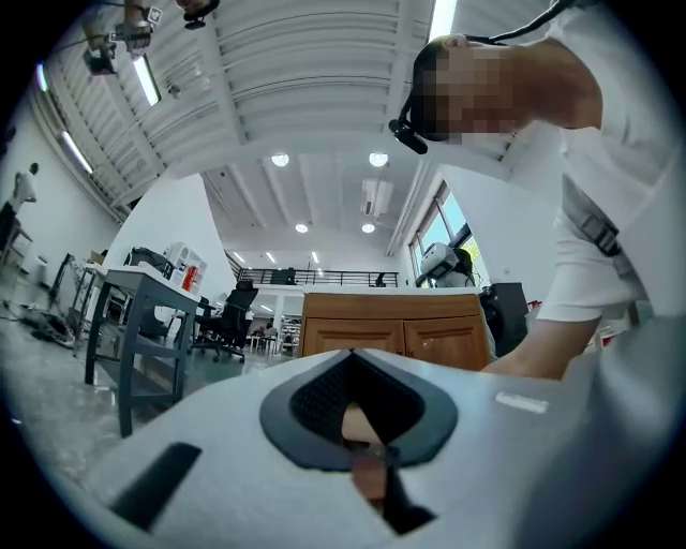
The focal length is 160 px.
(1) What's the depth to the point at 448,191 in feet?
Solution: Around 12.8ft.
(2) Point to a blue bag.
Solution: No blue bag in view.
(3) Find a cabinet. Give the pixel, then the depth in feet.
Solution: 392,329, 1.4ft
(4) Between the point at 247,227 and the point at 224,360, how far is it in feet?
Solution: Around 28.4ft.
